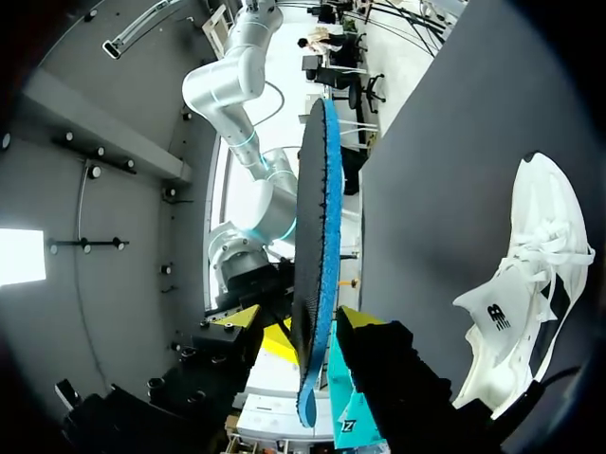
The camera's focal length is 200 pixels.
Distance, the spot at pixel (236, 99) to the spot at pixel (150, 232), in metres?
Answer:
about 2.89 metres
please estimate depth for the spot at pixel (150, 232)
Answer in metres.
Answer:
about 2.31 metres
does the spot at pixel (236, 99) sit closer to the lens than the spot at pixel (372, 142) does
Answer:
yes
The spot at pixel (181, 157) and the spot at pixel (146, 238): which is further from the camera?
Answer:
the spot at pixel (181, 157)
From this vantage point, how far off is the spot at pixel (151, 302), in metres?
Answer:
about 2.20 metres
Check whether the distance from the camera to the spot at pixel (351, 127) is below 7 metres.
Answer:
yes
